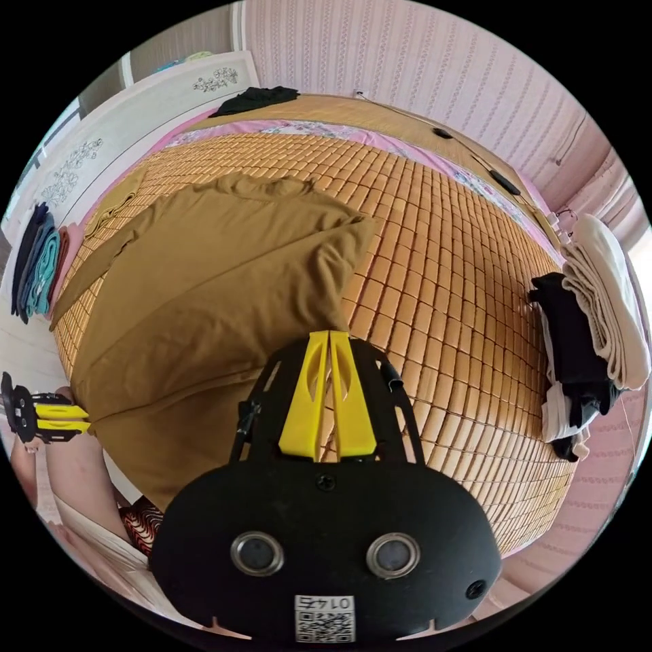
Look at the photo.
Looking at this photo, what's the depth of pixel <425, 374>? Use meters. About 0.18 m.
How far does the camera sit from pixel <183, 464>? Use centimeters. It's 14 cm away.
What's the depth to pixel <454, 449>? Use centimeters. 15 cm from the camera.
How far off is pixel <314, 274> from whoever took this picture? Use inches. 8 in, roughly.
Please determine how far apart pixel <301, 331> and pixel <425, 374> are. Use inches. About 5 in.
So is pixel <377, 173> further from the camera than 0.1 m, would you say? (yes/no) yes
